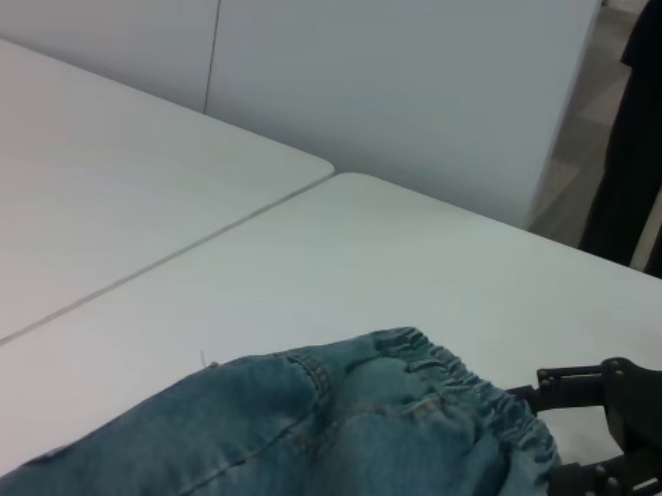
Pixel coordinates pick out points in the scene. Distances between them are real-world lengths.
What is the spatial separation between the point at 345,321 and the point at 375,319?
0.080 feet

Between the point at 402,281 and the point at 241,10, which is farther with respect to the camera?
the point at 241,10

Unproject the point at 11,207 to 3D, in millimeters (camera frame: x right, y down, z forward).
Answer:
(-242, -31, 655)

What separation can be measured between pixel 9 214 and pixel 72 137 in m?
0.181

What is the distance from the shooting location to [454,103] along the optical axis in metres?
0.860

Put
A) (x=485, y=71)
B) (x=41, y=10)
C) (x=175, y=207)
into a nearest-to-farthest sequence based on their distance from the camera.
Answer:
(x=175, y=207) < (x=485, y=71) < (x=41, y=10)

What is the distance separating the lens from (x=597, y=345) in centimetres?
63.8

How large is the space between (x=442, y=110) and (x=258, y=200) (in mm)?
231

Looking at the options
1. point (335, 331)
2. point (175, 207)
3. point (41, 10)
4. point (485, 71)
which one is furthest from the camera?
point (41, 10)

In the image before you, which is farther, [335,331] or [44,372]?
[335,331]

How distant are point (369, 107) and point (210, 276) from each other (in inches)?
13.79

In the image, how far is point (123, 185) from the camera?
0.731 metres

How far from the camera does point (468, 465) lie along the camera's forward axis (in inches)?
17.15

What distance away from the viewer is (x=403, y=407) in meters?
0.442

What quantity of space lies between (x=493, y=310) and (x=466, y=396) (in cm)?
20.2

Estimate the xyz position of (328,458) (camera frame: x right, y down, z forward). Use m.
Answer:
(-0.001, 0.103, 0.423)

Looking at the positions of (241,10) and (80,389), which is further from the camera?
(241,10)

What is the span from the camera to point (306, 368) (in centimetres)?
45.4

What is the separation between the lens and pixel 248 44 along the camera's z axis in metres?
0.931

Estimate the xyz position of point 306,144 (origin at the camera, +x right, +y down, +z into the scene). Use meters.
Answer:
(-0.027, -0.115, 0.943)

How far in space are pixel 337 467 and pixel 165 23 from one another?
0.681 metres

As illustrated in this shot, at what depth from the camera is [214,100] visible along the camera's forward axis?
38.23 inches

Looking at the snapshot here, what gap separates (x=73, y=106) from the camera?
884mm
